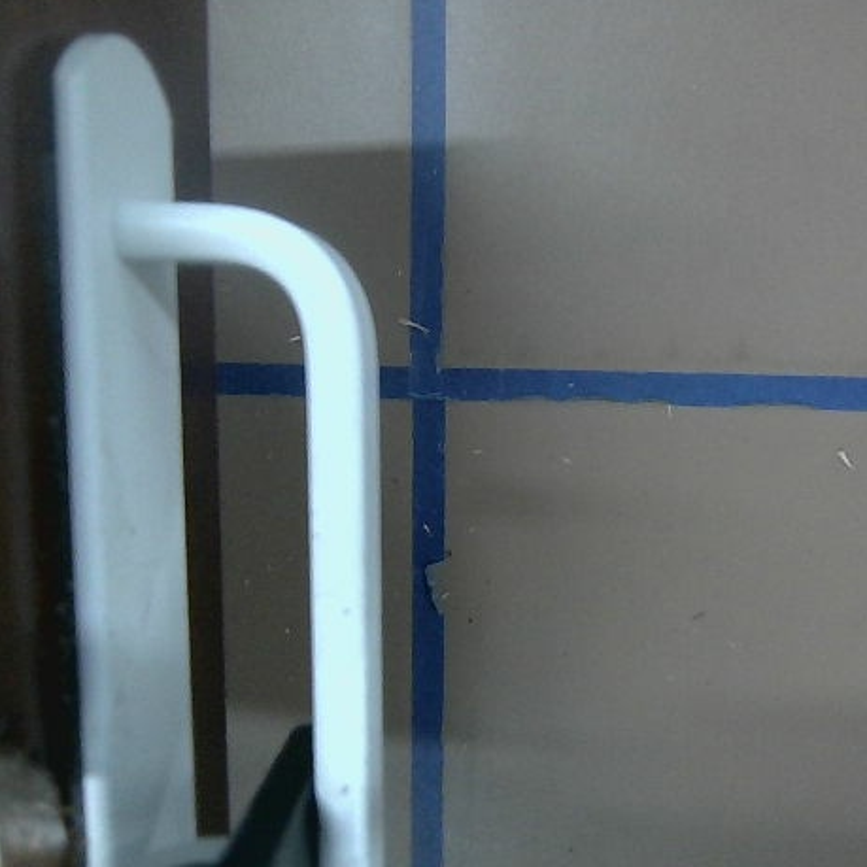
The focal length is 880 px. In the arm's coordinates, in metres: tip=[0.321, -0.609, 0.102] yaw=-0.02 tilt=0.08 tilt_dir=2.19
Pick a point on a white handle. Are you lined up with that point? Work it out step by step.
White handle: at (344, 527)
Spot straight below the gripper: (605, 593)
Offset right in the image ≈ -0.040 m
Offset up in the image ≈ 0.043 m
Image right, in the arm's axes = (cos(yaw), sin(yaw)) = (cos(-0.02), sin(-0.02)) = (1.000, -0.020)
Image up, in the arm's axes = (-sin(yaw), cos(yaw)) = (0.020, 1.000)
Move = offset right × image right + offset up × image up = -0.040 × (1.000, -0.020) + 0.043 × (0.020, 1.000) = (-0.039, 0.044) m
Goal = tip + move = (0.321, -0.609) + (-0.039, 0.044) = (0.282, -0.565) m
Distance to move = √((-0.039)² + 0.044²) = 0.059 m
Lined up (within 0.02 m)? 0.059 ≥ 0.02, so no
